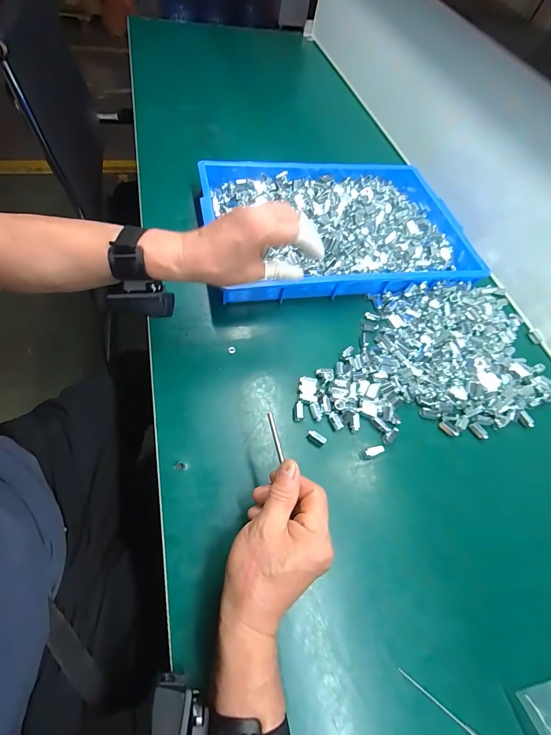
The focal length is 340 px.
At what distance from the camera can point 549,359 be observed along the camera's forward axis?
1.761ft

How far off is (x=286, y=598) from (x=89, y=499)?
0.348 meters

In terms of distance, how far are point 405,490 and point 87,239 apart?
43.2cm

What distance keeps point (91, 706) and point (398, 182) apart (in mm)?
891

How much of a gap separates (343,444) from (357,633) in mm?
172

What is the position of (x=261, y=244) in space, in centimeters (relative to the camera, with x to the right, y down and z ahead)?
(-1.5, -12.2, 32.6)

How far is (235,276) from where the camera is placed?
1.140 ft

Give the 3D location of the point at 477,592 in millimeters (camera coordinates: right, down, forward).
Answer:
(196, 219, 360)

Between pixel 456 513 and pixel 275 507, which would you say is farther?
pixel 456 513

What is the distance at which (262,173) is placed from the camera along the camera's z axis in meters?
0.581

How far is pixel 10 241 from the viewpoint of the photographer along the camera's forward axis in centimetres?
30.5

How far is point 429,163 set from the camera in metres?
0.758

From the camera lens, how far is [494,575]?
0.371m

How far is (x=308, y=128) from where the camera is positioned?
2.841ft

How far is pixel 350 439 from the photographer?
411mm

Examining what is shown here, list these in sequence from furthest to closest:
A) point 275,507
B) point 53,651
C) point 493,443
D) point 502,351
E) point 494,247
point 494,247 → point 502,351 → point 493,443 → point 53,651 → point 275,507

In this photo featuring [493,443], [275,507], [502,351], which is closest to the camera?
[275,507]

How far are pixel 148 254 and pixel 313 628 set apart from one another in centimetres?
38.2

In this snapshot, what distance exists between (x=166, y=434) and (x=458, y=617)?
337 mm

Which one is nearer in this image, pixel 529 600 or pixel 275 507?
pixel 275 507

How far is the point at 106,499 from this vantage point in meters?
0.484

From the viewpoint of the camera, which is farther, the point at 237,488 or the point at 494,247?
the point at 494,247

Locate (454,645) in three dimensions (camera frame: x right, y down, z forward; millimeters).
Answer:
(162, 253, 337)
